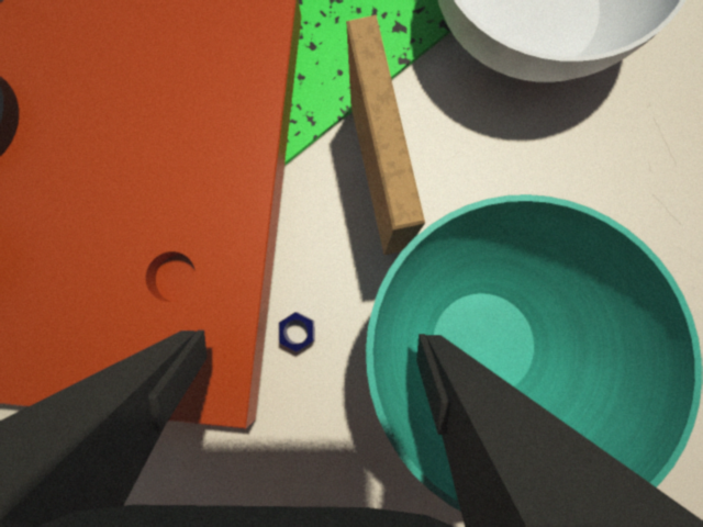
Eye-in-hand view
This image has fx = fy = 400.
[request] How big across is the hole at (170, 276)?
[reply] ~18 mm
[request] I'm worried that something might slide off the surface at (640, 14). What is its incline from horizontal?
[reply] ~60 degrees
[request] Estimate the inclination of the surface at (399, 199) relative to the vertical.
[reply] ~90 degrees
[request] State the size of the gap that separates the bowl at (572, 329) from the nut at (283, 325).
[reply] ~32 mm
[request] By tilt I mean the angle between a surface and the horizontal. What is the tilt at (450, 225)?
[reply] ~77 degrees
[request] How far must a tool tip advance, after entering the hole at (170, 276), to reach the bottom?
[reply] ~7 mm
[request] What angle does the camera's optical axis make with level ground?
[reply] ~83 degrees
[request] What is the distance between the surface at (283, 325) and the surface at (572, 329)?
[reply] ~101 mm
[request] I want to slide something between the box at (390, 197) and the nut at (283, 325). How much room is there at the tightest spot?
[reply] ~37 mm
